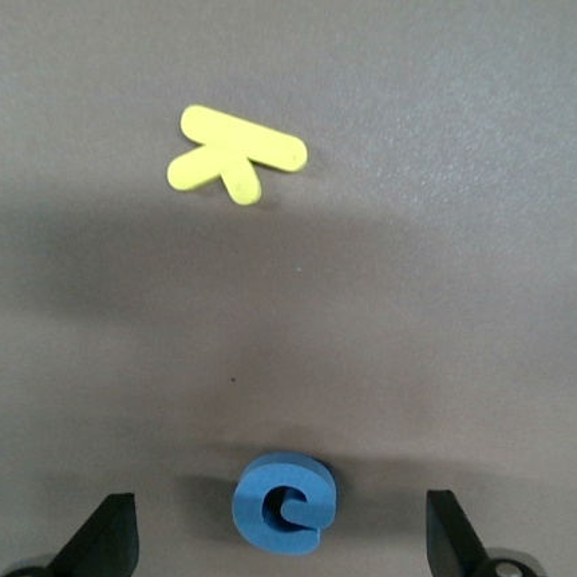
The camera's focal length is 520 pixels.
What width must the gripper clear to close on the blue letter located at [284, 502]? Reply in plain English.
0.031m wide.
Work out whether the blue letter located at [284, 502] or the yellow letter located at [237, 154] is the more distant one. Reply in plain English.
It would be the blue letter.
Can you measure the yellow letter located at [237, 154] to the blue letter located at [284, 502]? Reply in plain English.
Around 0.101m.
